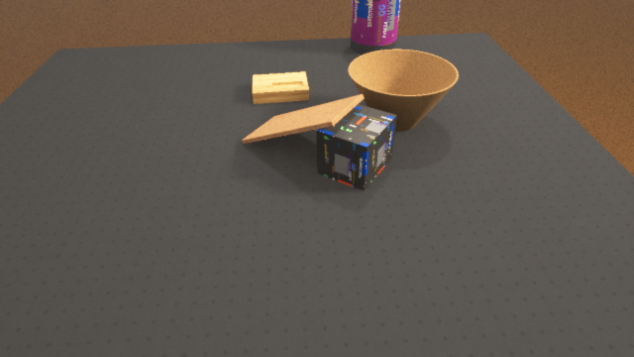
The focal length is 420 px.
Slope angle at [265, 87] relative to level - 2°
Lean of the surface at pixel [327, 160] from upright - 0°
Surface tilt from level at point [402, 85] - 60°
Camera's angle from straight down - 51°
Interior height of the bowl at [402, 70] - 6 cm
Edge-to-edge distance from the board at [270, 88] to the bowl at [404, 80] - 7 cm
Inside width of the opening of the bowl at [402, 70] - 11 cm
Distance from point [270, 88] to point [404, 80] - 16 cm
